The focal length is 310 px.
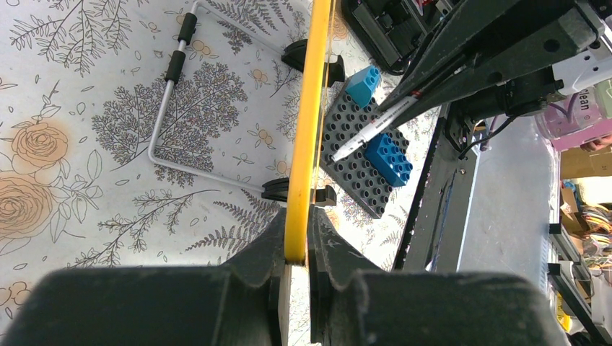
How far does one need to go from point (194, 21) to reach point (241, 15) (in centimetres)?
5.6

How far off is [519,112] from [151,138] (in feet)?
1.71

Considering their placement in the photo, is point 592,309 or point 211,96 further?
point 592,309

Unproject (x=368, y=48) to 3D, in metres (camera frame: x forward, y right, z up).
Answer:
(0.418, 0.082, 0.173)

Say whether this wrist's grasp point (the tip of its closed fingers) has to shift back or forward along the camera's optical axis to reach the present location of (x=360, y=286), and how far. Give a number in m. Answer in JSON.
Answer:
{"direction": "back", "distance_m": 0.116}

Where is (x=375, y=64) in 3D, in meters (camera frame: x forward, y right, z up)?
(0.427, 0.094, 0.155)

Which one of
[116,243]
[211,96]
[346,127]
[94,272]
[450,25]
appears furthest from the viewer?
[346,127]

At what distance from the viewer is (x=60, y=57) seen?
0.680ft

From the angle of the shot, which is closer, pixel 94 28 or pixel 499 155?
pixel 94 28

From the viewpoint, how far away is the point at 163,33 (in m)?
0.25

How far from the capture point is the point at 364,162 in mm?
365

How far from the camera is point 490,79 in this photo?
0.615ft

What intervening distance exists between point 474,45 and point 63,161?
0.907ft

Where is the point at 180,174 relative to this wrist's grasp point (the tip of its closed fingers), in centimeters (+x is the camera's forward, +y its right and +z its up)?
(9.6, -9.8, 2.0)

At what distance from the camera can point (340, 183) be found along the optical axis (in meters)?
0.35

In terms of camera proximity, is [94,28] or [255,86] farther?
[255,86]

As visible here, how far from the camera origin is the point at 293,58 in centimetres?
32.0

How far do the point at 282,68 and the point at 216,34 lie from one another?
0.07 meters

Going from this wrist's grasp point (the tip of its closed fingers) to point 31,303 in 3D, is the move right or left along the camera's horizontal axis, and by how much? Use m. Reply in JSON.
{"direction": "left", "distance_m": 0.027}

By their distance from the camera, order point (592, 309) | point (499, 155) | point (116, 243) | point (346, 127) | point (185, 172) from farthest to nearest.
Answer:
point (592, 309) > point (499, 155) > point (346, 127) > point (185, 172) > point (116, 243)

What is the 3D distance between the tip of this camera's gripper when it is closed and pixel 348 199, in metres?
0.21

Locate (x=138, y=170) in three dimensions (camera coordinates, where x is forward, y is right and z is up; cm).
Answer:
(22.7, -12.5, 0.4)

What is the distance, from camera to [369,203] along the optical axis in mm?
363

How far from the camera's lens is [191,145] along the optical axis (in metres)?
0.25

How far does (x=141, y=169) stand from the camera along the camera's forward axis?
228 mm

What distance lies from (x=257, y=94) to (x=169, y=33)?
0.09m

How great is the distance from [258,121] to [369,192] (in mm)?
155
